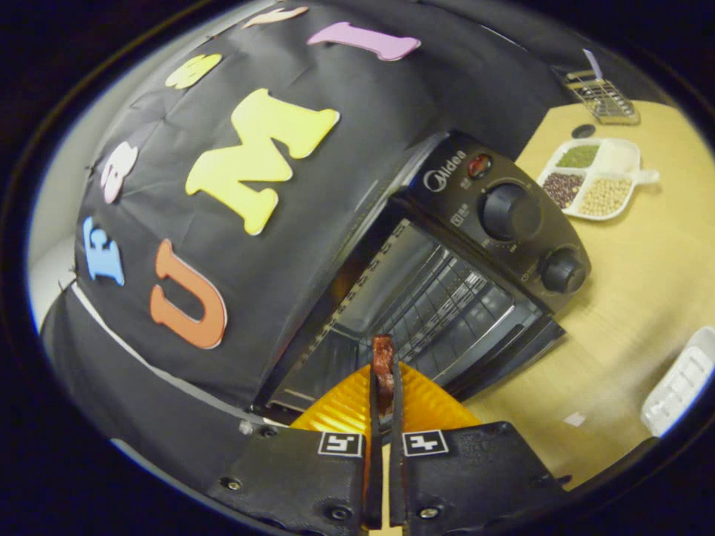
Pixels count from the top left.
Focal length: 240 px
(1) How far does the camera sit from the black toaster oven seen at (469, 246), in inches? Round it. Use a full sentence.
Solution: The camera sees the black toaster oven seen at (469, 246) at a depth of 5 inches.
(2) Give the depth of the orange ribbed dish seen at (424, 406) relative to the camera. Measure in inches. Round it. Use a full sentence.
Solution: Seen from the camera, the orange ribbed dish seen at (424, 406) lies at a depth of 3 inches.
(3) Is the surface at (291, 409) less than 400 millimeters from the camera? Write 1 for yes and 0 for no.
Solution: 1
